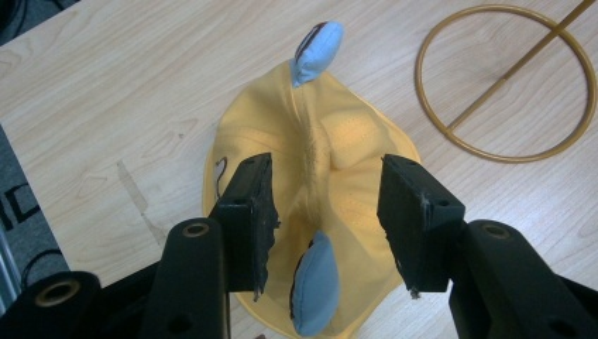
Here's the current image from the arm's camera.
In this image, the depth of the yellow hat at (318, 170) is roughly 14.1 cm.
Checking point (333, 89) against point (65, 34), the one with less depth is point (333, 89).
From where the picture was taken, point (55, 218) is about 28.2 cm away.
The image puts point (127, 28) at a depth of 32.4 cm.
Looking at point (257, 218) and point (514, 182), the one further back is point (514, 182).
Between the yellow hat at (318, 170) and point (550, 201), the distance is 24.0 cm.
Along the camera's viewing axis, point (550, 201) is 25.9 cm out.
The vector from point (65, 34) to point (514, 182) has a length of 47.0 cm.
